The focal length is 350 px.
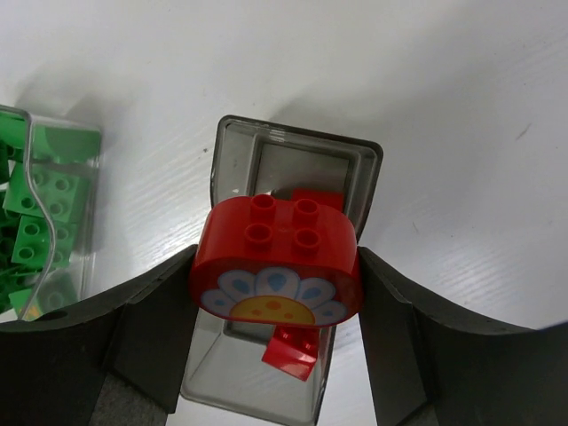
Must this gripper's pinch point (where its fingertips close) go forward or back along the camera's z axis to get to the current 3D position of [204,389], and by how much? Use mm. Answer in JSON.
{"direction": "forward", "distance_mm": 52}

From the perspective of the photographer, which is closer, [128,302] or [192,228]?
[128,302]

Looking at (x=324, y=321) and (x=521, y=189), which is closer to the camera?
(x=324, y=321)

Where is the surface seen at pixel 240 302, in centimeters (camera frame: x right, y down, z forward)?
(-1.8, 3.3, 12.6)

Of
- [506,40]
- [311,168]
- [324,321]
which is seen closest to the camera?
[324,321]

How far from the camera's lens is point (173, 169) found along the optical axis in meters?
0.242

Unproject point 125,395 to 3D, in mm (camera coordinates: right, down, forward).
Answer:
(-39, 43, 80)

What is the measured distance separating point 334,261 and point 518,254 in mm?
172

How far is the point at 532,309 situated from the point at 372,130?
160mm

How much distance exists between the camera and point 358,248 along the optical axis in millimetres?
137

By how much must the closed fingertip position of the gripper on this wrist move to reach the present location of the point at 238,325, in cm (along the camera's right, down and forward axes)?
(-3.3, 6.5, 10.6)

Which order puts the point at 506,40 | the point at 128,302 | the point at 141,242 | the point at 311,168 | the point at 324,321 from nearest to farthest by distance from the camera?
the point at 128,302, the point at 324,321, the point at 311,168, the point at 506,40, the point at 141,242

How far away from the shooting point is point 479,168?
218 mm

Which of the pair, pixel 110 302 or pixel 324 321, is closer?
pixel 110 302

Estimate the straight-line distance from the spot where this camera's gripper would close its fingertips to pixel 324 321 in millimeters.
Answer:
35

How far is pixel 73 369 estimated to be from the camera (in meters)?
0.061

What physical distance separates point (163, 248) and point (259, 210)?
0.152m

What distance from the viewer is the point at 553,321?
9.02 inches

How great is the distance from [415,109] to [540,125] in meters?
0.076

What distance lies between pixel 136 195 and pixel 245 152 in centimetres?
12.1

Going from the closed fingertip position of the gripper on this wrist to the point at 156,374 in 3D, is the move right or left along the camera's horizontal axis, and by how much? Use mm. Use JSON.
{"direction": "left", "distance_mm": 32}

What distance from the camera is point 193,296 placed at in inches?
4.98

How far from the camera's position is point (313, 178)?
0.169 m

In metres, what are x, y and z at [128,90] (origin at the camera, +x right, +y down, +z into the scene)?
(-0.112, -0.082, 0.236)

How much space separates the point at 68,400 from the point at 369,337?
0.278 feet

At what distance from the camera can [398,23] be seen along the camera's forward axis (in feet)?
0.688

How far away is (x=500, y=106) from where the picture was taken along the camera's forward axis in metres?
0.211
